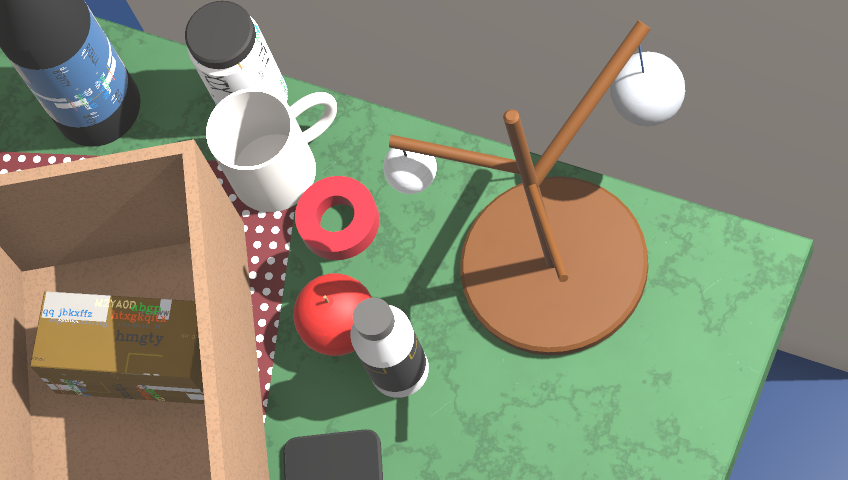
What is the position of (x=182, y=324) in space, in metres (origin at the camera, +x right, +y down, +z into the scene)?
(-0.189, 0.066, 1.849)

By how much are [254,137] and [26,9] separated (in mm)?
250

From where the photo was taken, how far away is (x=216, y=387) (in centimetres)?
172.0

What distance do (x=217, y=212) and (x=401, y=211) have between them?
0.17 m

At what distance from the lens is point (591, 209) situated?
1.90 m

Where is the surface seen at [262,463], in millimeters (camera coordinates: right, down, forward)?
(-127, 175, 1850)

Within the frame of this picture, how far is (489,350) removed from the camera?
1880mm

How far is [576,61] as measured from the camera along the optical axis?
2138 mm

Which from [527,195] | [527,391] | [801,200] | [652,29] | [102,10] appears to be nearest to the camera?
[527,195]

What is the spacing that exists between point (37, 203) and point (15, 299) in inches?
4.70

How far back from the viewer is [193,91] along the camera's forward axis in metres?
2.01

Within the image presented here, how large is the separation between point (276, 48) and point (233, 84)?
0.51 m

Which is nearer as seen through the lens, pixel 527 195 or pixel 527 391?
pixel 527 195

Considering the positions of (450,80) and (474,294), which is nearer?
(474,294)

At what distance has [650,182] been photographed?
7.685 ft

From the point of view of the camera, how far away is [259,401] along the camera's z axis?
74.17 inches

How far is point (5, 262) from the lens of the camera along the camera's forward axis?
75.64 inches
